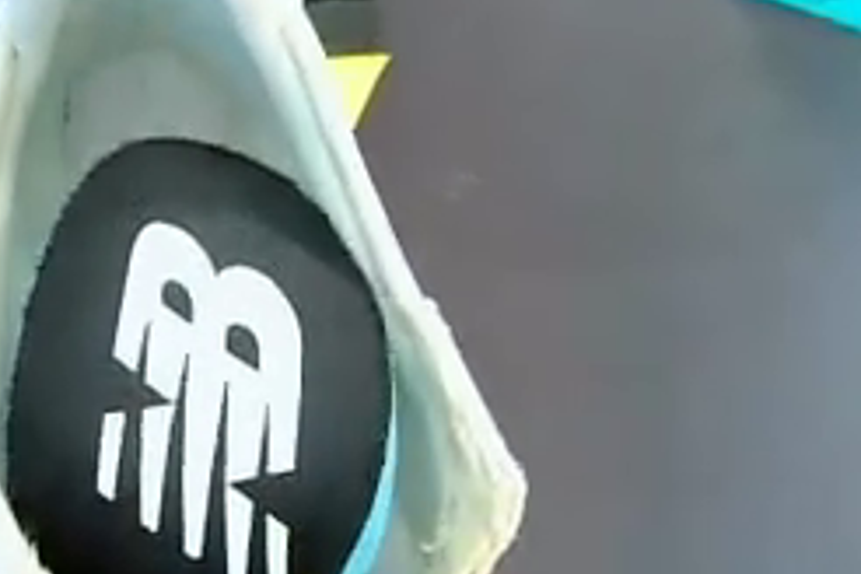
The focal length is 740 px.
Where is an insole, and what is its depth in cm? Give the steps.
Location: (197, 393)
Endpoints: (12, 399), (390, 399)
Span in pixels = 390 - 12 = 378 px
True span ~ 6.5 cm
Distance from the camera = focal length * true span / span in pixels = 740 * 6.5 / 378 = 12.7 cm
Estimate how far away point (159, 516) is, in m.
0.12
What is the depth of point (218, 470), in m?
0.12
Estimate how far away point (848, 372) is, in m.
0.27
